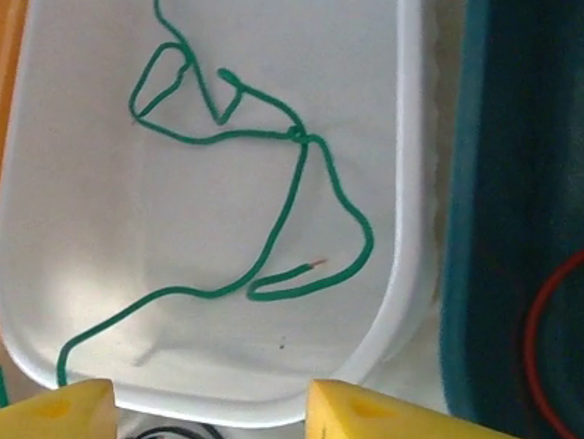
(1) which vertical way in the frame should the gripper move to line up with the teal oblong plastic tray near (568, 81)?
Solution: Up
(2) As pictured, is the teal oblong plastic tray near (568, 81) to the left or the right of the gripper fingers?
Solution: Right
